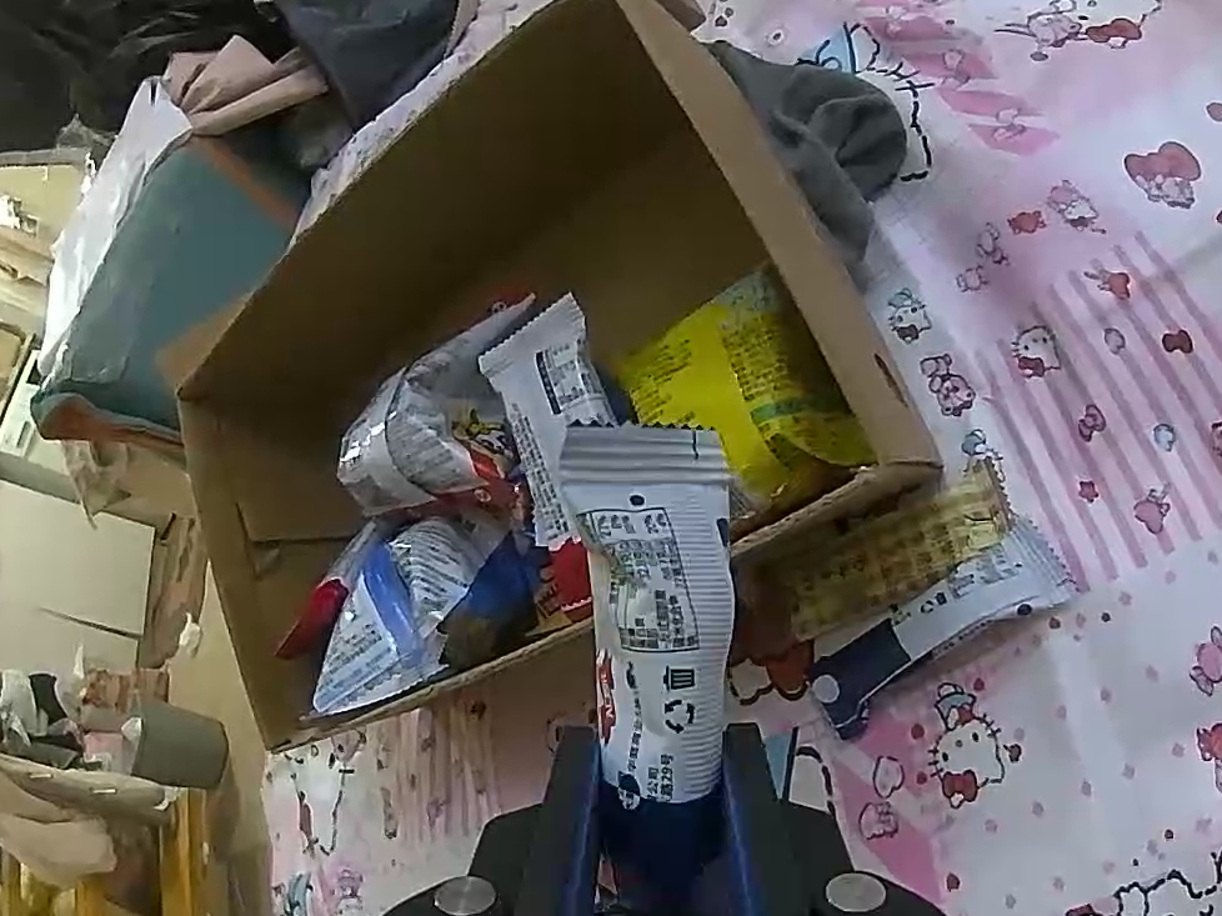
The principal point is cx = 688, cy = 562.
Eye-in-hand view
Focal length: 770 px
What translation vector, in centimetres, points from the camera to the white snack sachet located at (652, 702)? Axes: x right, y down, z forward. -0.1, 2.1, 10.6
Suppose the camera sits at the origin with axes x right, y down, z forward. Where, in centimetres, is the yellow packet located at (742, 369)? 2.6, -5.7, 23.3
